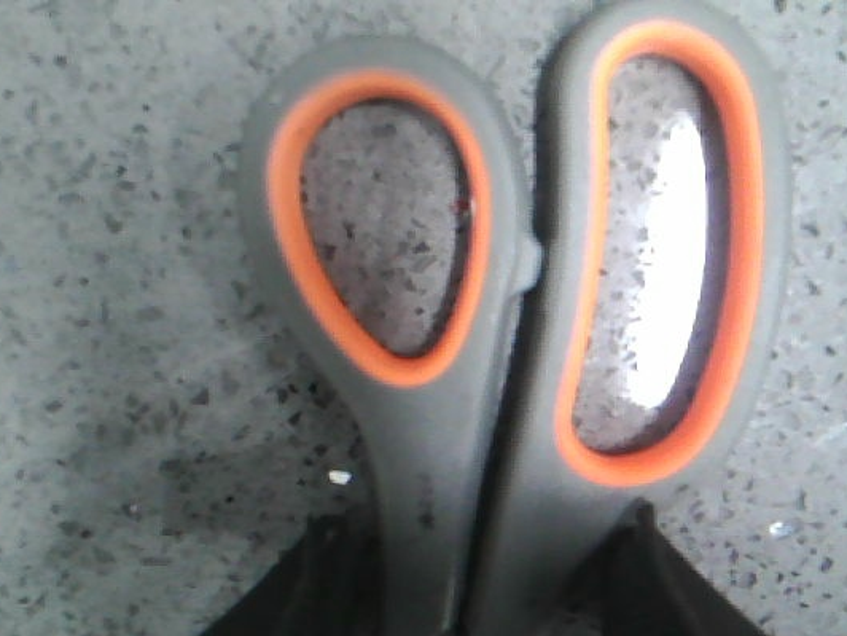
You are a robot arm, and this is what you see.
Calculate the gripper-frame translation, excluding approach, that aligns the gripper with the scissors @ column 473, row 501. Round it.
Left by 0 cm, up by 1 cm.
